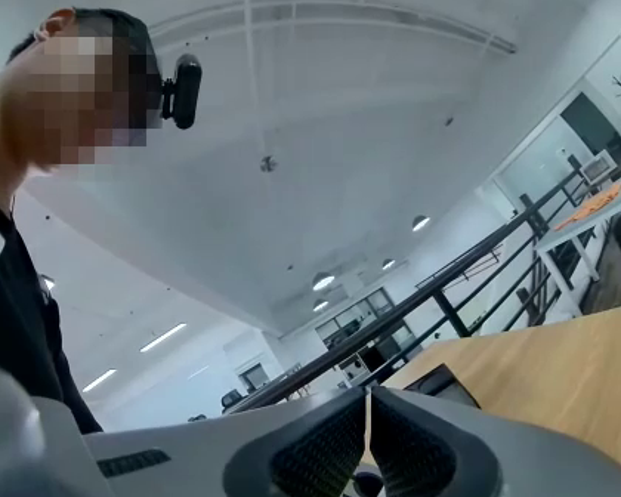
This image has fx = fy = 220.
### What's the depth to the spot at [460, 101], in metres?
The camera is 3.51 metres from the spot at [460, 101].

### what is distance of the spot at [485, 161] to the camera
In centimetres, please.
About 418 centimetres from the camera.

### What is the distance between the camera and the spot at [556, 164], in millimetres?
Estimated at 3146 millimetres.

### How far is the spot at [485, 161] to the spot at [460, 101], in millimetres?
Roughly 1630 millimetres.

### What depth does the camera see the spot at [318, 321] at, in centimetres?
It's about 727 centimetres away.

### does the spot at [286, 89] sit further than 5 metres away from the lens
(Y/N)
N

